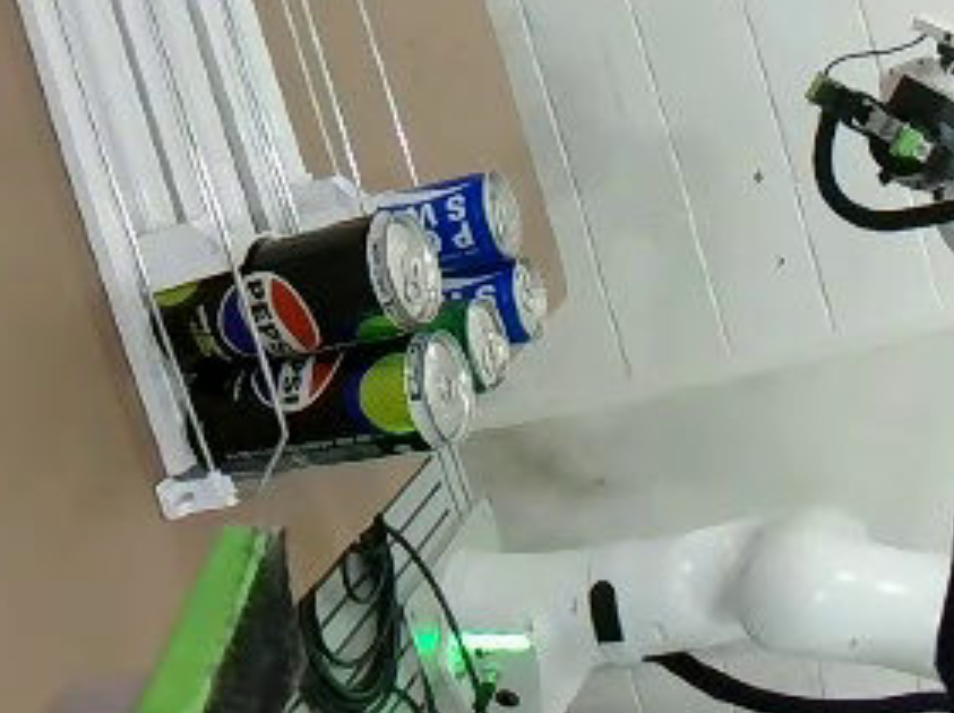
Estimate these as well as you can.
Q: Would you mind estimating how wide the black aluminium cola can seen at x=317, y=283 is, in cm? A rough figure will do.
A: About 5 centimetres
